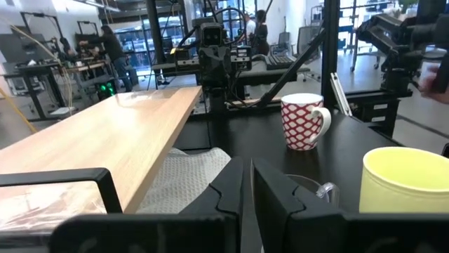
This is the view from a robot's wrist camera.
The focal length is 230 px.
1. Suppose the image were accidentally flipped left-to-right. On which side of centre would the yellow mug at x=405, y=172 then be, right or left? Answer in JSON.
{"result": "left"}
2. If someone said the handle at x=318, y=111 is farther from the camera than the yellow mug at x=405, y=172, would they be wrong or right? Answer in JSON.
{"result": "right"}
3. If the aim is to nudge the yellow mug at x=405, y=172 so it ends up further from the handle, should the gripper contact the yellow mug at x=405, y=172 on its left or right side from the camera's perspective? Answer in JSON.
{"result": "left"}
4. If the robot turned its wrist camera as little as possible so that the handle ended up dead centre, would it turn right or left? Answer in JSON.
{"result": "right"}
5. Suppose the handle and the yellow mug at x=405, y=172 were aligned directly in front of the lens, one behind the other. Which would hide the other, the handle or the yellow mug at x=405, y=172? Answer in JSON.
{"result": "the yellow mug"}
